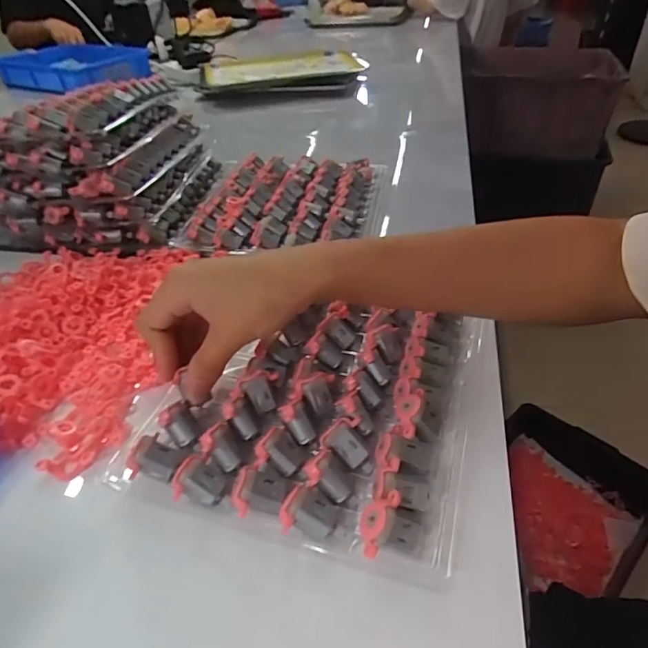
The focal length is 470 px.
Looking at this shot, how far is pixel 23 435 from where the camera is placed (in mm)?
322

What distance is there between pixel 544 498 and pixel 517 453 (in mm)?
119

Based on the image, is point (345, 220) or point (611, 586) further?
point (611, 586)

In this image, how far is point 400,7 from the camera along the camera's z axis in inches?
74.02

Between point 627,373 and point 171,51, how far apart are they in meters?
1.496

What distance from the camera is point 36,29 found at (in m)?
1.502

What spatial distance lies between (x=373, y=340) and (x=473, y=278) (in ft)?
0.264

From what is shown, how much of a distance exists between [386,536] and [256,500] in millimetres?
73

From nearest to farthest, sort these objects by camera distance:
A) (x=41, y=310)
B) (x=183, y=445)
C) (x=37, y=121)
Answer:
(x=183, y=445) → (x=41, y=310) → (x=37, y=121)

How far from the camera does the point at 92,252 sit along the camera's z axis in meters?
0.504

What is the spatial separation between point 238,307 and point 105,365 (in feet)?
0.451

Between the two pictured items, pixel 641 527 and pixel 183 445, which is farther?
pixel 641 527

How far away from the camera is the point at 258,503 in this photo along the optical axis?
0.854ft

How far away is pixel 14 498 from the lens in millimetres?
291

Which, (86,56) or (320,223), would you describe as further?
(86,56)

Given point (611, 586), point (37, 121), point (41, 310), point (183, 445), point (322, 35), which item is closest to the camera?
point (183, 445)

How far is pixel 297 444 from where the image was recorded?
292 mm

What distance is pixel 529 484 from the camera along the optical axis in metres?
1.140

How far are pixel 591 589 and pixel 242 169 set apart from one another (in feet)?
3.485

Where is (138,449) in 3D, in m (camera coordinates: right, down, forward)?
(-0.111, 0.075, 0.284)

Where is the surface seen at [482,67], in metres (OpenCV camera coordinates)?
(0.521, -0.840, 1.558)

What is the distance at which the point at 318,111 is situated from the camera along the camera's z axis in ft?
3.222

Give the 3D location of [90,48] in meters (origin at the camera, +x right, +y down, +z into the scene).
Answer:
(-0.686, -0.809, 1.396)
